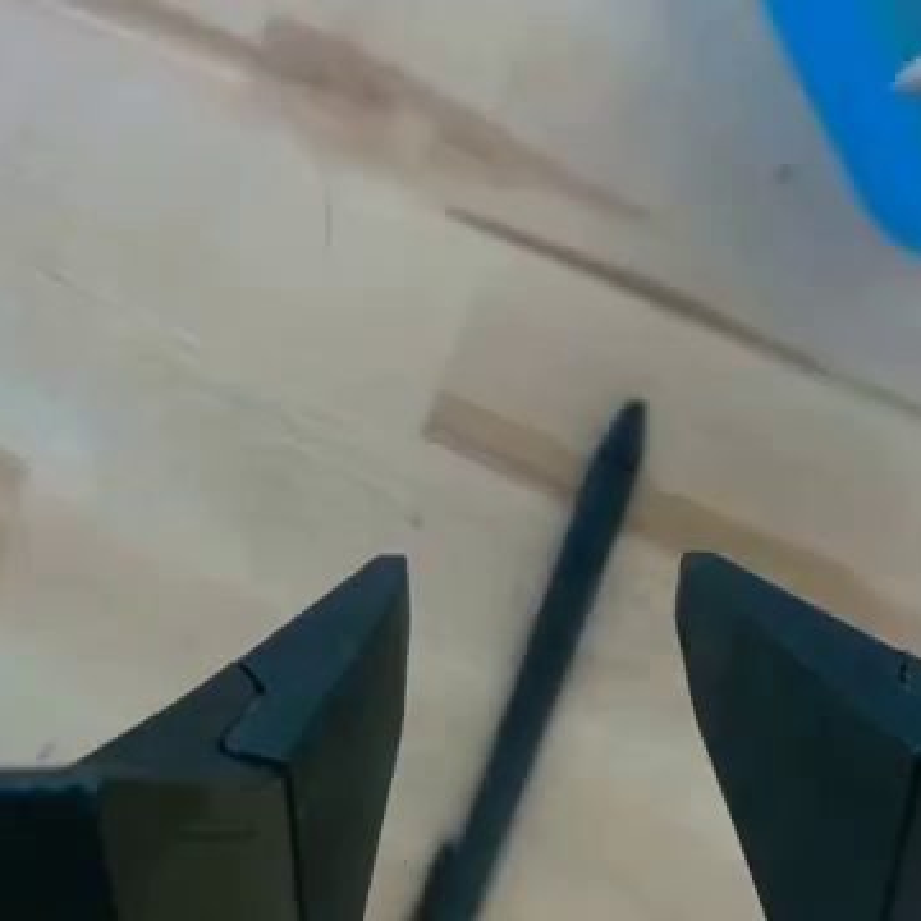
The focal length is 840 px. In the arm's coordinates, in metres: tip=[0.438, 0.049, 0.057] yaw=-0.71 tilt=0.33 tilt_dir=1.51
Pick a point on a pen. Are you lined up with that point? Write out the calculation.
Pen: pixel (538, 658)
Where the gripper would land: (599, 520)
Offset right in the image ≈ -0.011 m
Offset up in the image ≈ -0.030 m
Image right, in the arm's axes = (cos(yaw), sin(yaw)) = (cos(-0.71), sin(-0.71)) = (0.758, -0.652)
Image up, in the arm's axes = (-sin(yaw), cos(yaw)) = (0.652, 0.758)
Move = offset right × image right + offset up × image up = -0.011 × (0.758, -0.652) + (-0.030) × (0.652, 0.758) = (-0.028, -0.016) m
Target = tip + move = (0.438, 0.049) + (-0.028, -0.016) = (0.410, 0.033) m
Length of the move = √((-0.028)² + (-0.016)²) = 0.032 m
Lined up (within 0.02 m)? 0.032 ≥ 0.02, so no
